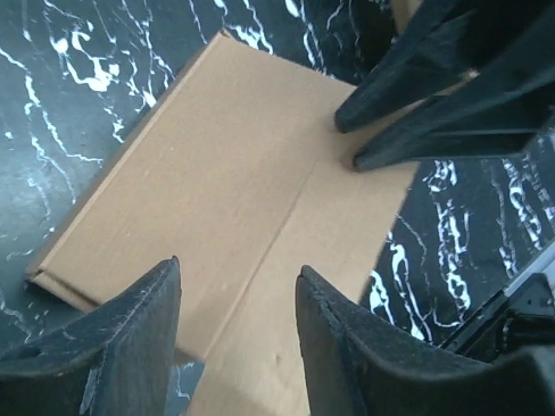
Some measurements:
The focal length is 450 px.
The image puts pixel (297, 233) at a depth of 21.5 cm.
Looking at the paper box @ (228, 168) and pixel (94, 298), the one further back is the paper box @ (228, 168).
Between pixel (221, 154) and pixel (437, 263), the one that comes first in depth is pixel (221, 154).
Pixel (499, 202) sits 51.7 cm from the camera.
